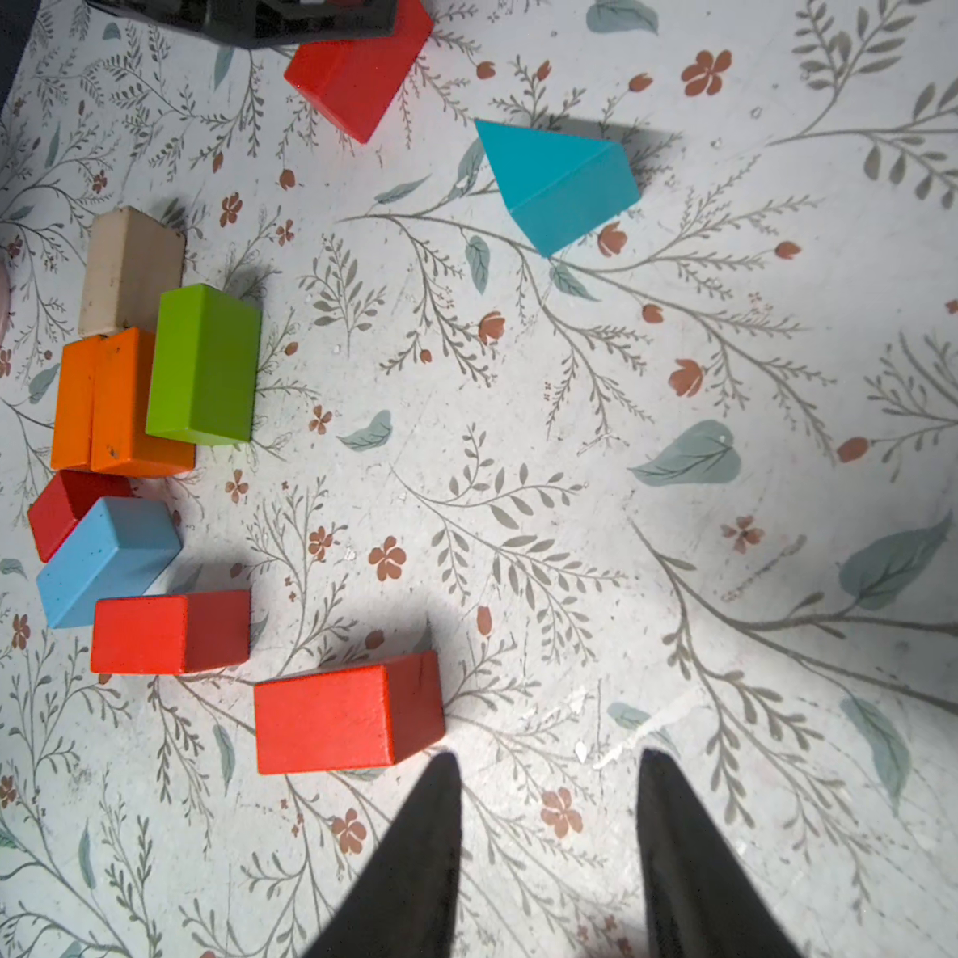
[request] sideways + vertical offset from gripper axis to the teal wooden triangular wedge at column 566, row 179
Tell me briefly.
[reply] The gripper should go 0.1 in right and 3.5 in up.
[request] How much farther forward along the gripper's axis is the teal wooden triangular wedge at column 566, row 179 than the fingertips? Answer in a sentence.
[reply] Only counting the approach direction, the teal wooden triangular wedge at column 566, row 179 is forward of the fingertip plane by 5.2 in.
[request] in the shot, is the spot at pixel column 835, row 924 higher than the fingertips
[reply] No.
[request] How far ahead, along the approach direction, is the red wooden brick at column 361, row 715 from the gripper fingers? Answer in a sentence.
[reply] Looking down the gripper's axis, the fingertips are behind the red wooden brick at column 361, row 715 by 2.4 in.
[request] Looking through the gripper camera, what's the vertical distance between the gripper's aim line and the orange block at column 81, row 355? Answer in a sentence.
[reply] In the end effector frame, the vertical misalignment between the approach axis and the orange block at column 81, row 355 is 0.8 in up.
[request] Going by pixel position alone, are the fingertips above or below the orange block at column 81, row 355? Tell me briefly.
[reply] In the picture, the fingertips are below the orange block at column 81, row 355.
